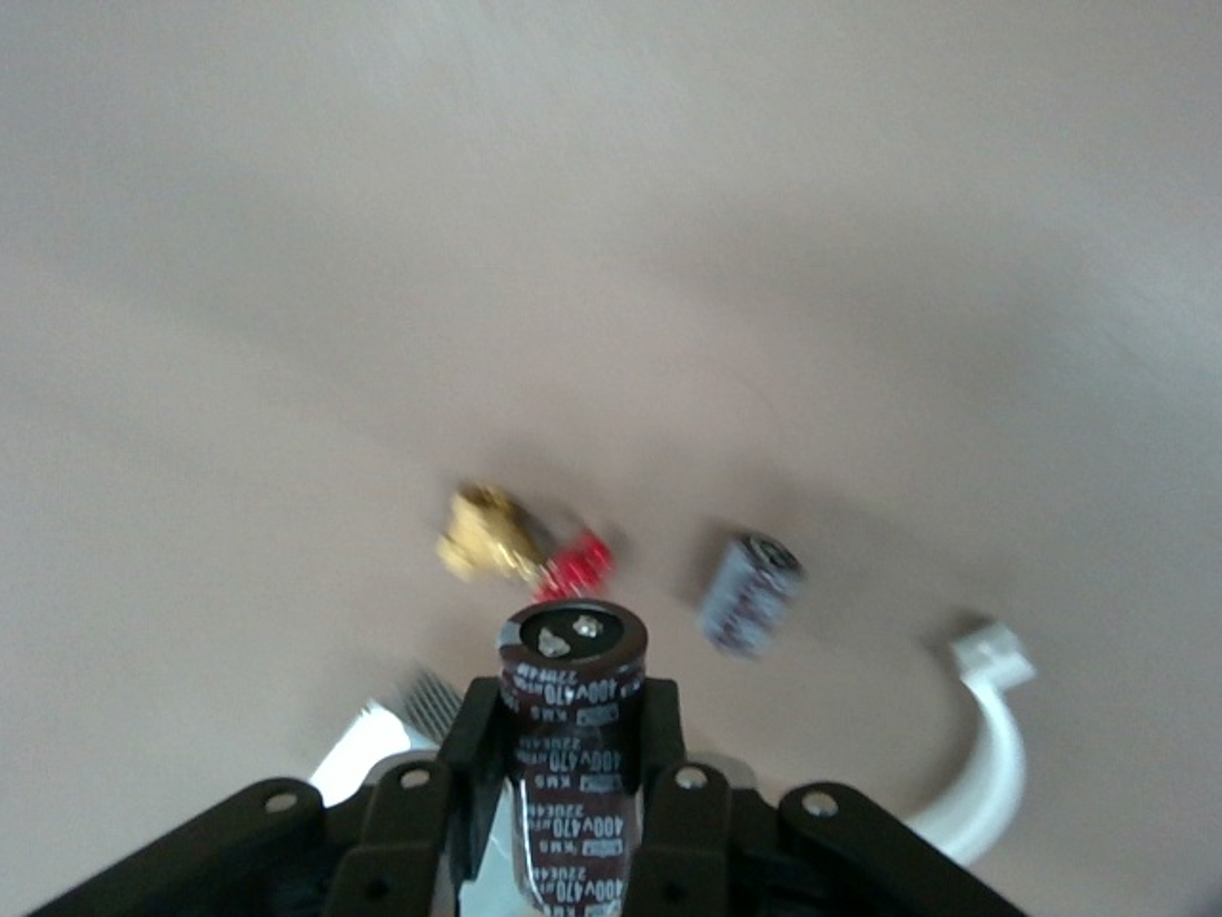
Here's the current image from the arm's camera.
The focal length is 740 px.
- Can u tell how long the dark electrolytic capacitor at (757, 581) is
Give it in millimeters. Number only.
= 52
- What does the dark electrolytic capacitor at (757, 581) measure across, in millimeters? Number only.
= 32
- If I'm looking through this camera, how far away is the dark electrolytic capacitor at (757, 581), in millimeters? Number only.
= 310
